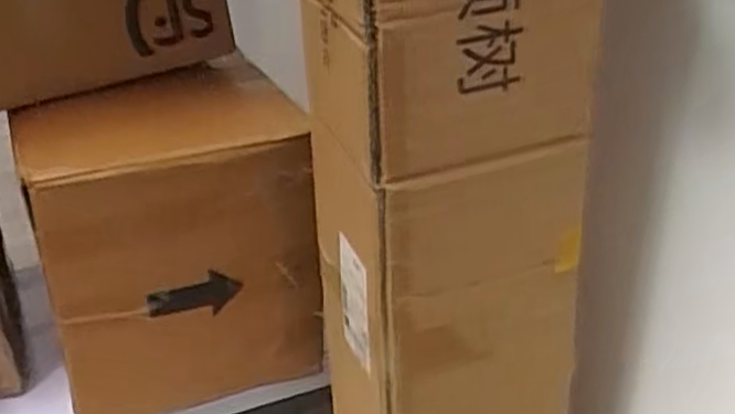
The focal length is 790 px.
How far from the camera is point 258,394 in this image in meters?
1.00

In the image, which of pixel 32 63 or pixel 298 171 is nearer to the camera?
pixel 298 171

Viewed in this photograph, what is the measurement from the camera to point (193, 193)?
2.756 ft

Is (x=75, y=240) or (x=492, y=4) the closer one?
(x=492, y=4)

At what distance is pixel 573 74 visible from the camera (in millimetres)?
621

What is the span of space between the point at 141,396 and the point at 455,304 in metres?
0.44

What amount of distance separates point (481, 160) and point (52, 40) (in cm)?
68.6

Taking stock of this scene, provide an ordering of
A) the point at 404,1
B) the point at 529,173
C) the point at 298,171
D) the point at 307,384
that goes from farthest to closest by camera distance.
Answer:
the point at 307,384 → the point at 298,171 → the point at 529,173 → the point at 404,1

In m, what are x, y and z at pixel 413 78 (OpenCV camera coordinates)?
(0.032, -0.090, 0.556)

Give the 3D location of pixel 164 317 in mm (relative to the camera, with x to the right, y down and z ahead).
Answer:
(-225, 123, 870)

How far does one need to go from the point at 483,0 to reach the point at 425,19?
1.98 inches

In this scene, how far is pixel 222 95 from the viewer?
0.92 meters

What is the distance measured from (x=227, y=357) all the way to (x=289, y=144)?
270 millimetres

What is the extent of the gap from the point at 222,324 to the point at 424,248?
346 mm

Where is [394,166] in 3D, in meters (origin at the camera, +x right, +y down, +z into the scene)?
(0.020, -0.031, 0.596)

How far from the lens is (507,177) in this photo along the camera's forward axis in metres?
0.64

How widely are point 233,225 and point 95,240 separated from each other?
0.490 ft

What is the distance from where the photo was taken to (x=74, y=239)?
0.80 metres

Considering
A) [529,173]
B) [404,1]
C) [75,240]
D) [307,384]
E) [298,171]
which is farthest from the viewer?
[307,384]

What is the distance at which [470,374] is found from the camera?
0.72 m

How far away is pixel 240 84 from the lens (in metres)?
0.94

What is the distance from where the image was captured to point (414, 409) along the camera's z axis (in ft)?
2.36

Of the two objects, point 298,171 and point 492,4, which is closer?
point 492,4
